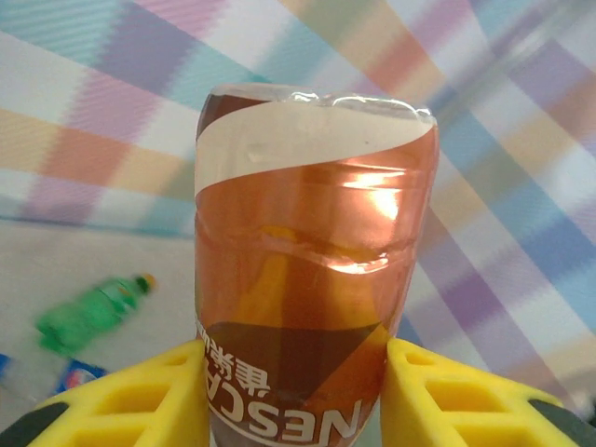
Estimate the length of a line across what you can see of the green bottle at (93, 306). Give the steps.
True size ≈ 5.8 cm
Endpoints: (84, 292), (109, 331)
Apparent size = √((109 - 84)² + (331 - 292)²) = 46 px
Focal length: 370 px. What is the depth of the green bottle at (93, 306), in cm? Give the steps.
Distance from the camera = focal length · true size / apparent size = 370 · 5.8 / 46 = 46.7 cm
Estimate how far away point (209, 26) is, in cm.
41.8
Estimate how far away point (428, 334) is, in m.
0.75
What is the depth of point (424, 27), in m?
0.56
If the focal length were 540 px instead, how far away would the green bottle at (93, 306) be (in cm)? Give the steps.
Distance from the camera = focal length · true size / apparent size = 540 · 5.8 / 46 = 68.1 cm
